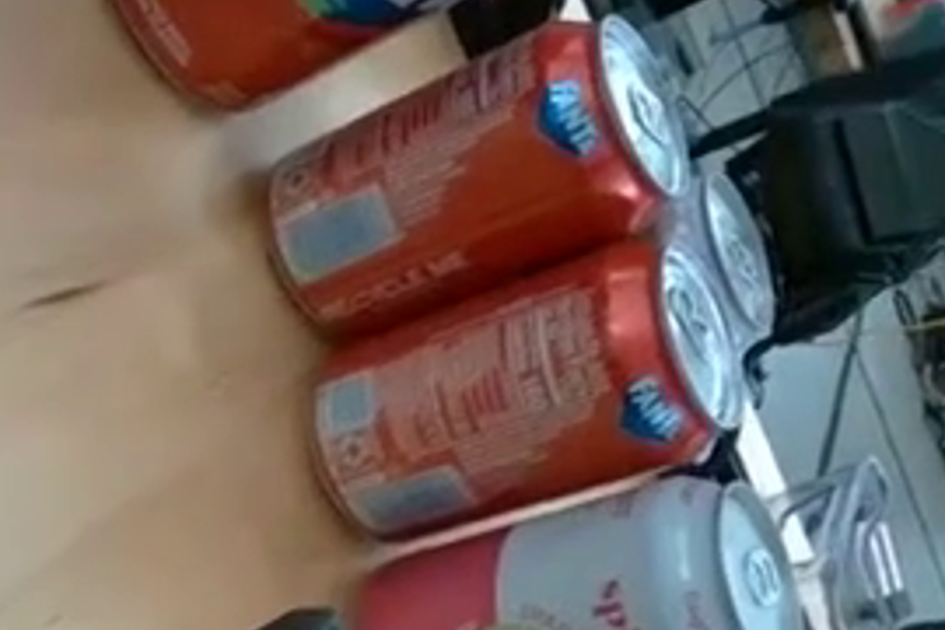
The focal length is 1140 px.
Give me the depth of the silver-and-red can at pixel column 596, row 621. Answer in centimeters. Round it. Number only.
30
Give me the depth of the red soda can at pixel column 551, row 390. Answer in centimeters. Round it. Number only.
31
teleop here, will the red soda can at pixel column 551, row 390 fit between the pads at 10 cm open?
yes
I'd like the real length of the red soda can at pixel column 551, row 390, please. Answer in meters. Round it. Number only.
0.13
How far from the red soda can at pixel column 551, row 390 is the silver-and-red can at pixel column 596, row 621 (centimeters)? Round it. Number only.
6
